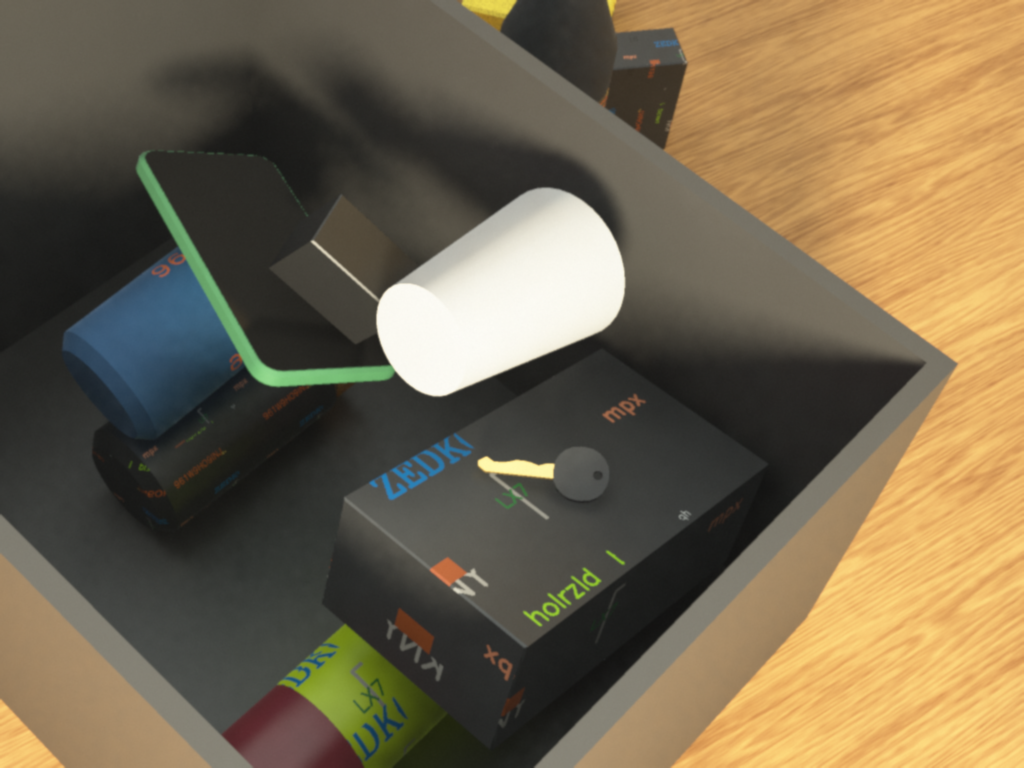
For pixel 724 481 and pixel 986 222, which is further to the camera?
pixel 986 222

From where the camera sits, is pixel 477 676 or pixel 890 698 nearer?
pixel 477 676

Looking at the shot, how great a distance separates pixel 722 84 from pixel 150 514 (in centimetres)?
46.3

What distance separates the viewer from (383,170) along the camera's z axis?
2.541 ft

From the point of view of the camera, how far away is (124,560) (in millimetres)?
738

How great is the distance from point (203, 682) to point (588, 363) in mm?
230

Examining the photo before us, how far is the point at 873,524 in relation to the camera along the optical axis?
0.797 m

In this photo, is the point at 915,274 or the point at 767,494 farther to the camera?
the point at 915,274

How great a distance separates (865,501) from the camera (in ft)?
2.082

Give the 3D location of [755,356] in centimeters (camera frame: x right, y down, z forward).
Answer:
(10.3, -1.2, 65.1)

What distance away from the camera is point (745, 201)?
915mm

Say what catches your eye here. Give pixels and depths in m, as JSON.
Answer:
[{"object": "phone", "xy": [234, 261], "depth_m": 0.646}, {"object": "key", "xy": [562, 473], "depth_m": 0.630}]

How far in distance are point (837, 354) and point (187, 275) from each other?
28.4 centimetres

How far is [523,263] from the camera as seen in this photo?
0.599m

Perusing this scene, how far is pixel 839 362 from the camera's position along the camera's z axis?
0.615 meters

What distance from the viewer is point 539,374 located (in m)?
0.786

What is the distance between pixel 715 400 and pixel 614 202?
10.3cm

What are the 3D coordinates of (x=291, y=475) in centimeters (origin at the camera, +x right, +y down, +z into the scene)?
(-11.1, 4.6, 77.4)
